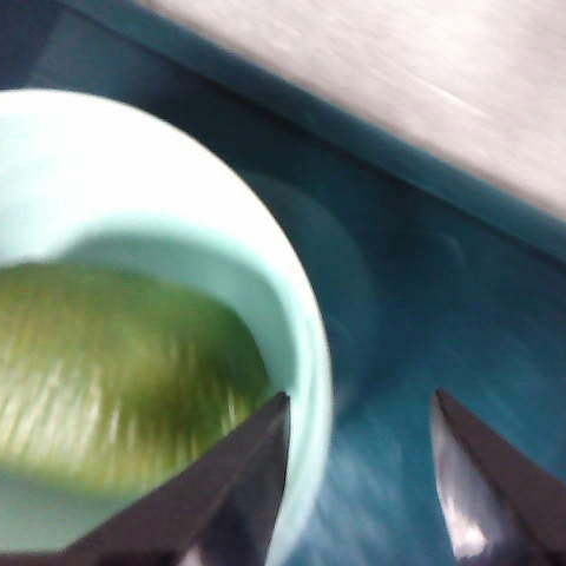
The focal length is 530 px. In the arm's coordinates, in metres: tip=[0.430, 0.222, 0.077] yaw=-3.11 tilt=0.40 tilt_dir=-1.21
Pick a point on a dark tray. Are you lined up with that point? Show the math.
Dark tray: pixel (452, 288)
Going straight down, the gripper lands at: (377, 379)
Offset right in the image ≈ 0.022 m
Offset up in the image ≈ 0.028 m
Image right, in the arm's axes = (cos(yaw), sin(yaw)) = (cos(-3.11), sin(-3.11)) = (-1.000, -0.032)
Image up, in the arm's axes = (-sin(yaw), cos(yaw)) = (0.032, -1.000)
Move = offset right × image right + offset up × image up = 0.022 × (-1.000, -0.032) + 0.028 × (0.032, -1.000) = (-0.021, -0.029) m
New position = tip + move = (0.430, 0.222) + (-0.021, -0.029) = (0.409, 0.193) m
Distance to move = √((-0.021)² + (-0.029)²) = 0.036 m
Lined up (within 0.02 m)? 0.036 ≥ 0.02, so no
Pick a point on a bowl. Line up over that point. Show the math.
Bowl: pixel (85, 179)
Going straight down, the gripper lands at: (377, 379)
Offset right in the image ≈ -0.067 m
Offset up in the image ≈ 0.053 m
Image right, in the arm's axes = (cos(yaw), sin(yaw)) = (cos(-3.11), sin(-3.11)) = (-1.000, -0.032)
Image up, in the arm's axes = (-sin(yaw), cos(yaw)) = (0.032, -1.000)
Move = offset right × image right + offset up × image up = -0.067 × (-1.000, -0.032) + 0.053 × (0.032, -1.000) = (0.069, -0.051) m
New position = tip + move = (0.430, 0.222) + (0.069, -0.051) = (0.499, 0.171) m
Distance to move = √(0.069² + (-0.051)²) = 0.086 m
Lined up before moving (within 0.02 m)? 0.086 ≥ 0.02, so no
